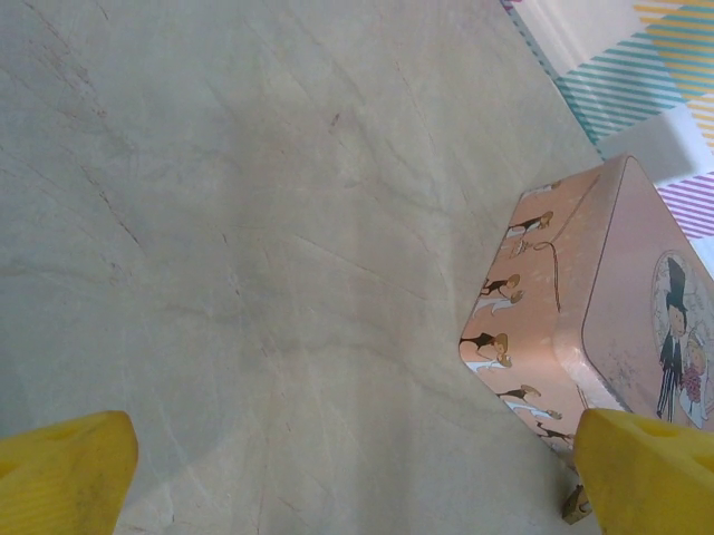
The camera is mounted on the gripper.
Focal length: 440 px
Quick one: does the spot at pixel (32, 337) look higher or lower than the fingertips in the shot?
higher
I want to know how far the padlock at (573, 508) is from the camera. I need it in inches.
12.3
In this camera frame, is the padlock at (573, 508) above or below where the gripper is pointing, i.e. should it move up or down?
down
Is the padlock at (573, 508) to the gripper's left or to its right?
right
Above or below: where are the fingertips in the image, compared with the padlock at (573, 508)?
above
